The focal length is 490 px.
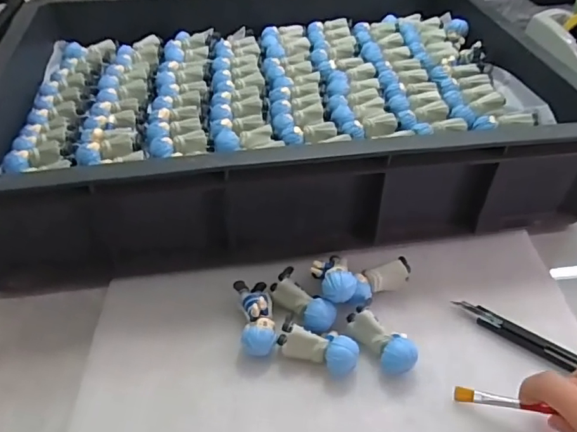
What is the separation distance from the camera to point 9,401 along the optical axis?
1.179ft

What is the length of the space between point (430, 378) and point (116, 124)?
37.7 centimetres

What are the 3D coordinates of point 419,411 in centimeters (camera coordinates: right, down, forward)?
(9.7, 14.4, 35.3)

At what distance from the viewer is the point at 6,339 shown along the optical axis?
0.406m

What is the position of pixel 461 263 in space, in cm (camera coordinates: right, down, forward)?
(16.3, 4.5, 45.6)

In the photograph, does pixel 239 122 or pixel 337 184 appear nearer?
pixel 337 184

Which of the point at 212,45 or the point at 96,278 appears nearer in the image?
the point at 96,278

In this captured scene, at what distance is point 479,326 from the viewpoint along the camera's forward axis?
406 millimetres

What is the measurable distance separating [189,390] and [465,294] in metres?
0.249

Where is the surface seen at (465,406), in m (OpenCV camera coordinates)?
(0.131, 0.142, 0.355)

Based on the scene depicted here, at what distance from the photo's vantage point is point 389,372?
0.365 metres

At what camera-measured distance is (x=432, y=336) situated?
402mm

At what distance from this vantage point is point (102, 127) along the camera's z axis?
487mm

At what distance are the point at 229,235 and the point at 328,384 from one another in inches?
6.07

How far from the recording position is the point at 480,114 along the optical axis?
1.702 feet

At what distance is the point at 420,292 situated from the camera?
433 mm

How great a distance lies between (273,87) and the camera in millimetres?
562

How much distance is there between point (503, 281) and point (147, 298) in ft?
1.046

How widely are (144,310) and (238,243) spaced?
98 mm

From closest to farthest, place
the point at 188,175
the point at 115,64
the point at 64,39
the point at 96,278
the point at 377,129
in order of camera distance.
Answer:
the point at 188,175, the point at 96,278, the point at 377,129, the point at 115,64, the point at 64,39

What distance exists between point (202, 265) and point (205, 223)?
0.130ft

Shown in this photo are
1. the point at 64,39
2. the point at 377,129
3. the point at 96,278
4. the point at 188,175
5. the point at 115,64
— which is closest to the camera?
the point at 188,175

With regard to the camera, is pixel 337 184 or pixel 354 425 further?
pixel 337 184
